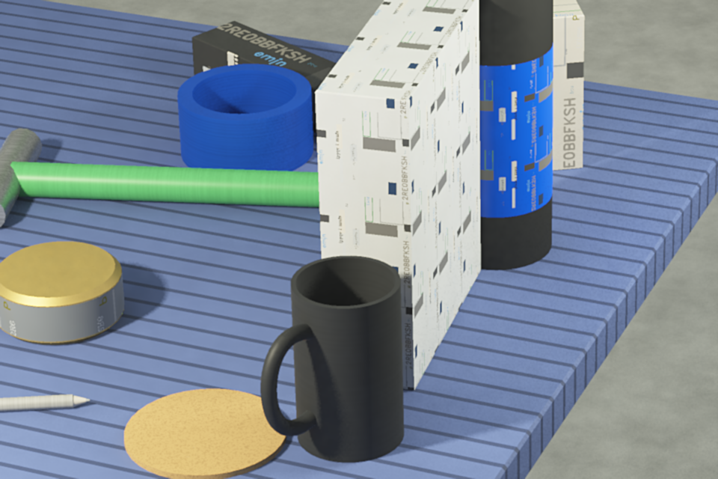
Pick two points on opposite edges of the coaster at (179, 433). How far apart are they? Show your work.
Physical size ~ 9.4 cm
Edges: (124, 433), (278, 433)
Apparent size = 278 - 124 = 154 px
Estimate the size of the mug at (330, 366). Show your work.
Physical size ~ 12.1 cm
Edges: (328, 258), (333, 461)
Apparent size = sqrt((333 - 328)**2 + (461 - 258)**2) = 203 px
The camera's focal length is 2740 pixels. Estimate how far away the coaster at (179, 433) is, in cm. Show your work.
Distance from the camera = focal length * physical size / apparent size = 2740 * 9.4 / 154 = 167.2 cm
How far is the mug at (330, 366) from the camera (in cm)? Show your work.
Distance from the camera = focal length * physical size / apparent size = 2740 * 12.1 / 203 = 163.3 cm
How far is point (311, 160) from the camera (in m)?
1.994
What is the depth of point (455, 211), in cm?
175.3
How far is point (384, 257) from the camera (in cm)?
166.5
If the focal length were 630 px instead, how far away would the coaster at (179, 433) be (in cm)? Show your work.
Distance from the camera = focal length * physical size / apparent size = 630 * 9.4 / 154 = 38.5 cm
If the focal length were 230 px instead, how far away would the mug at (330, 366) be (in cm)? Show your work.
Distance from the camera = focal length * physical size / apparent size = 230 * 12.1 / 203 = 13.7 cm
